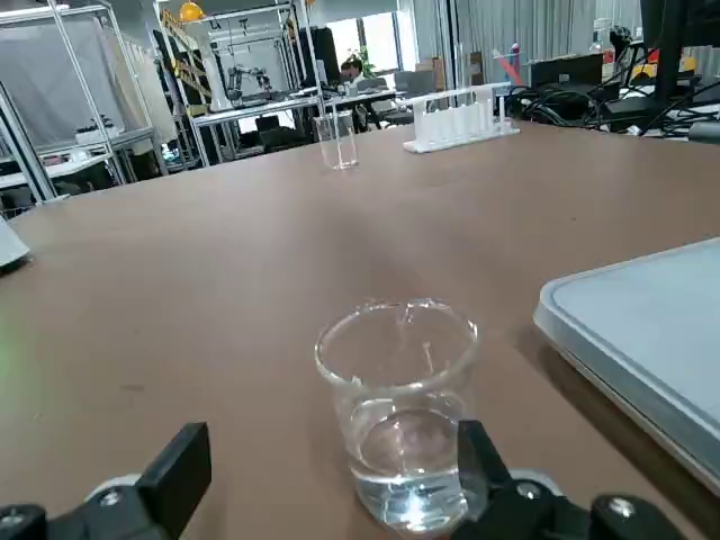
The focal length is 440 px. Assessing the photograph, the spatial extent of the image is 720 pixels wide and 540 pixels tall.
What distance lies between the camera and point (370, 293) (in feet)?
1.141

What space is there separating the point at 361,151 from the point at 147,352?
76.5cm

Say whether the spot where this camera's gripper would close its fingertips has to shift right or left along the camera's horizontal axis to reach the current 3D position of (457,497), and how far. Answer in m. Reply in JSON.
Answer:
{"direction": "right", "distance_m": 0.044}

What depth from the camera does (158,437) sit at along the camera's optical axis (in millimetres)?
234

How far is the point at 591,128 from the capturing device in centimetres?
80.3

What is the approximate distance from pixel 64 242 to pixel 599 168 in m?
0.787

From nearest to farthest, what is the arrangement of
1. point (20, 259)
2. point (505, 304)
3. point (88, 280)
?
1. point (505, 304)
2. point (88, 280)
3. point (20, 259)

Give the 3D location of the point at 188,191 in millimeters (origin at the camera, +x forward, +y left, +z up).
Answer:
(899, 358, 166)

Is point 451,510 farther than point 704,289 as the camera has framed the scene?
No

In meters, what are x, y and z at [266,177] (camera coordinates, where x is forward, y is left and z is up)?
(0.900, 0.197, 0.196)

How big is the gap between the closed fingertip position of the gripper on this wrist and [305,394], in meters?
0.096

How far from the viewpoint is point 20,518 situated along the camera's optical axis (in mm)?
91

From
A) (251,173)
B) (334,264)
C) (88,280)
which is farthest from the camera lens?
(251,173)

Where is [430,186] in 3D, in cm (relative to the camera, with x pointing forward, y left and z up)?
(61.5, -9.7, 12.1)

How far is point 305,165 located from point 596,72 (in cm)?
72.8

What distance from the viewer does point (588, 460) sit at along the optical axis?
0.177 metres

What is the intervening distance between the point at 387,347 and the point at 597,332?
0.100 meters

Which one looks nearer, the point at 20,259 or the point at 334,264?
the point at 334,264

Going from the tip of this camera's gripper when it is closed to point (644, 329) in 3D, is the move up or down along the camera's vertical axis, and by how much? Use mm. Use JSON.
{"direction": "up", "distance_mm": 29}

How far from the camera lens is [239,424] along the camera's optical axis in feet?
0.763

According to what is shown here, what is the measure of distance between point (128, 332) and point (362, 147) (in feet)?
2.581

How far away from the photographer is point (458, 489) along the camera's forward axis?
16.1 centimetres

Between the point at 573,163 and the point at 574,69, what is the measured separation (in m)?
0.618

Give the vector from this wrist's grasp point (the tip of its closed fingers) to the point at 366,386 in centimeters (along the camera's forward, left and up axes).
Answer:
(3.1, -1.1, 0.5)

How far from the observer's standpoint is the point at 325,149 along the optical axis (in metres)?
0.866

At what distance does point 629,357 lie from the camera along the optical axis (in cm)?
17.6

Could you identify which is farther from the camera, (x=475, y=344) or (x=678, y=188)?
(x=678, y=188)
